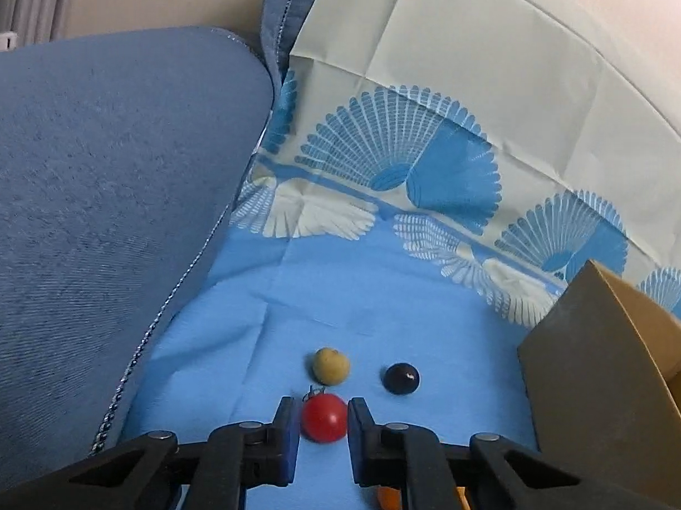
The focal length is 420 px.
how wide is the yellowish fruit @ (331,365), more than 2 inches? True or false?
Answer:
False
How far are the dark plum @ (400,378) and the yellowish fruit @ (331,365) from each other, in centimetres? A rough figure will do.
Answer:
Roughly 6 centimetres in a straight line.
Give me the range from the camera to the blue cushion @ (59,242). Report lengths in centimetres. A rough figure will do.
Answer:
Close to 11 centimetres.
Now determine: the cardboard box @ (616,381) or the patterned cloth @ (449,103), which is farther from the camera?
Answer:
The patterned cloth sits farther back.
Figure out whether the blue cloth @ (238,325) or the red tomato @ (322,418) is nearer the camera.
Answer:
Closer: the red tomato
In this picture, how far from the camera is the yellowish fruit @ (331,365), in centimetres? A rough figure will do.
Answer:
That's 29 centimetres.
